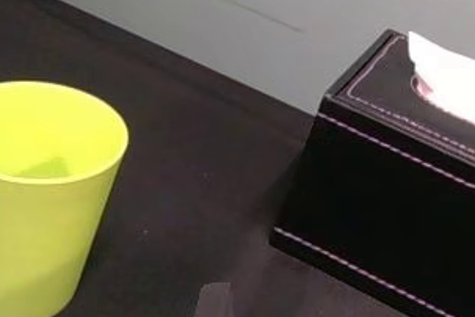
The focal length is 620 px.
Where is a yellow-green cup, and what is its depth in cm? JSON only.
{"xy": [32, 148], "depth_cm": 25.6}
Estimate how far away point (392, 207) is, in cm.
29.6
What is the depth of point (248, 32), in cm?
74.5
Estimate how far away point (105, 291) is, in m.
0.273
